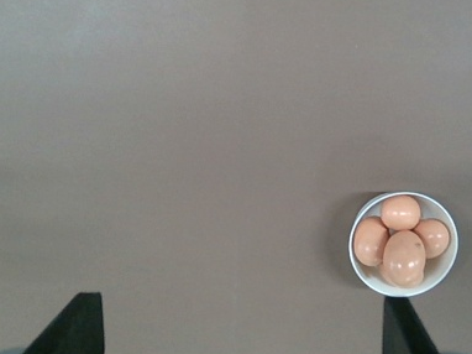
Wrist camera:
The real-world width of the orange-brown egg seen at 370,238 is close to 34 mm.
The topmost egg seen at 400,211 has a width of 43 mm.
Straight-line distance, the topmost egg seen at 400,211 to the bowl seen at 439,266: 82 mm.
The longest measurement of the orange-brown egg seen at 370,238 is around 53 mm.
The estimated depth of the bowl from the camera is 528 mm.
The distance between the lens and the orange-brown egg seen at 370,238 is 516 mm.
